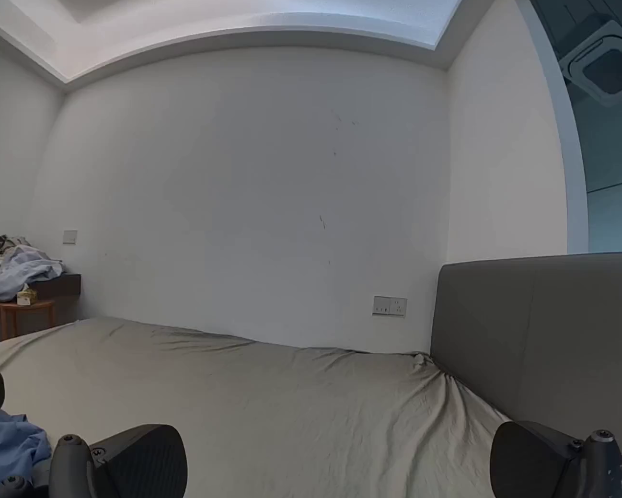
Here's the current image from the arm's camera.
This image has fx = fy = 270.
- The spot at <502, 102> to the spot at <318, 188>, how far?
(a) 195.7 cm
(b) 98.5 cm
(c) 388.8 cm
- (b) 98.5 cm
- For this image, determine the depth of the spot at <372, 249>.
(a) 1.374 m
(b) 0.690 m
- (a) 1.374 m
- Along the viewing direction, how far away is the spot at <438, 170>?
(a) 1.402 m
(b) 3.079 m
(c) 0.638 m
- (a) 1.402 m
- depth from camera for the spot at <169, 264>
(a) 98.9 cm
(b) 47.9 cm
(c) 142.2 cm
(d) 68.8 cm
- (c) 142.2 cm
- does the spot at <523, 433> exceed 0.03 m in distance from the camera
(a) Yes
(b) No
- (a) Yes
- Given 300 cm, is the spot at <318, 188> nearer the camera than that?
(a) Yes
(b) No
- (a) Yes
